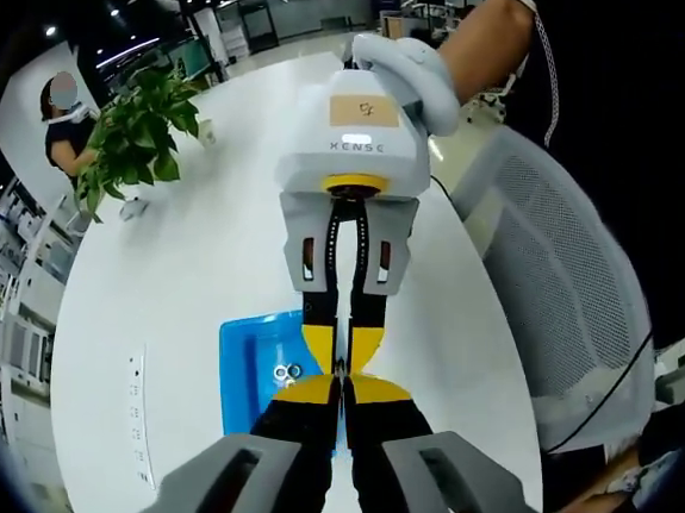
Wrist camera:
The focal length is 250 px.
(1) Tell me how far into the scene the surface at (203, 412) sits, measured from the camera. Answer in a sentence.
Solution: From where the picture was taken, the surface at (203, 412) is about 25.9 cm away.
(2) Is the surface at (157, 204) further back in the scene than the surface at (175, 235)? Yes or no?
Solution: yes
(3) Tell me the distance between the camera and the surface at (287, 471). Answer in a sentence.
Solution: The scene depth at the surface at (287, 471) is 4.1 cm.
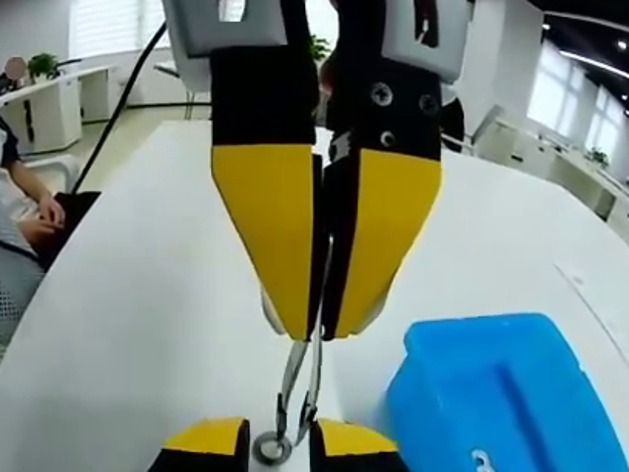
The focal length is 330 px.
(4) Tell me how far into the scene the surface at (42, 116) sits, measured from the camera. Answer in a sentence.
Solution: From where the picture was taken, the surface at (42, 116) is about 225.9 cm away.
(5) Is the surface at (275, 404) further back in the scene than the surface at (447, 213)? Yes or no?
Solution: no
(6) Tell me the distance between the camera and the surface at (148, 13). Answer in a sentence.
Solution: The scene depth at the surface at (148, 13) is 312.0 cm.
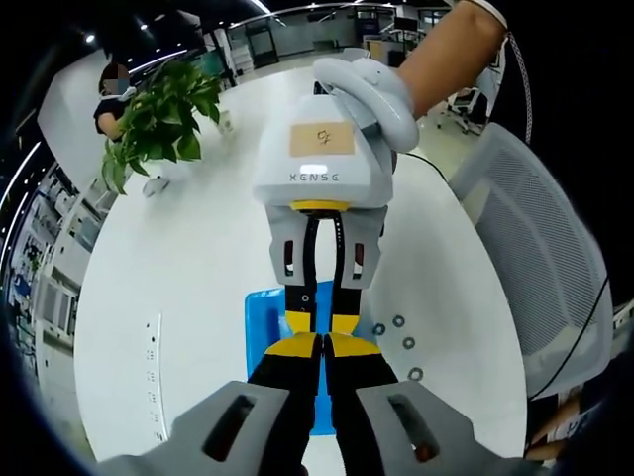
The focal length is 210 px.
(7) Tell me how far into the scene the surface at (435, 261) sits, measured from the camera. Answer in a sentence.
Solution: From where the picture was taken, the surface at (435, 261) is about 27.0 cm away.
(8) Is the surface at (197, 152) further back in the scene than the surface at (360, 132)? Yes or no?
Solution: yes
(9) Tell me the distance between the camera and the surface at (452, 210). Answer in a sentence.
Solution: The scene depth at the surface at (452, 210) is 31.1 cm.
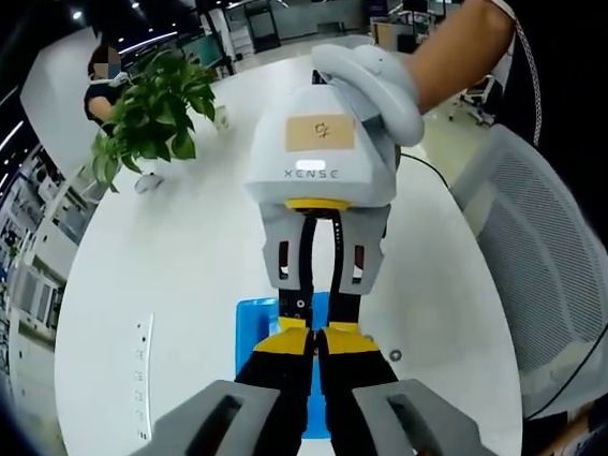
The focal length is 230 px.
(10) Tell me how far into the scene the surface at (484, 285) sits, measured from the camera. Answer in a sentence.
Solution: From where the picture was taken, the surface at (484, 285) is about 24.1 cm away.
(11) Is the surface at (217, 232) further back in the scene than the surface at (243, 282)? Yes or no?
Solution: yes
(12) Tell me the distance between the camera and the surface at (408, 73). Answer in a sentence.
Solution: The scene depth at the surface at (408, 73) is 7.1 cm.
